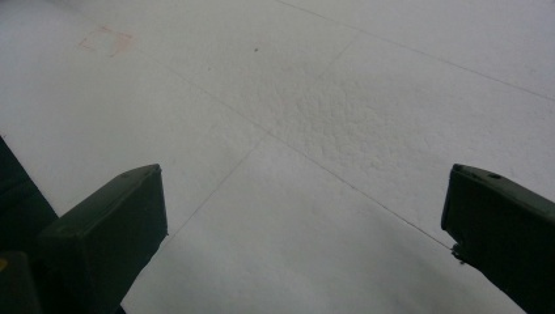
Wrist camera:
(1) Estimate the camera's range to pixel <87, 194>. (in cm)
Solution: Around 16.0 cm
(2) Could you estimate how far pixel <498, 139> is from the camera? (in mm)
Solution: Around 134 mm
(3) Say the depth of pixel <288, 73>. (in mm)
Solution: Around 176 mm
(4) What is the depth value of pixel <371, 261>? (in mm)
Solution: Around 119 mm
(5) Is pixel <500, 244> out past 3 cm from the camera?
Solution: Yes
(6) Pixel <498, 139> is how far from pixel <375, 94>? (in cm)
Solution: Around 6.2 cm
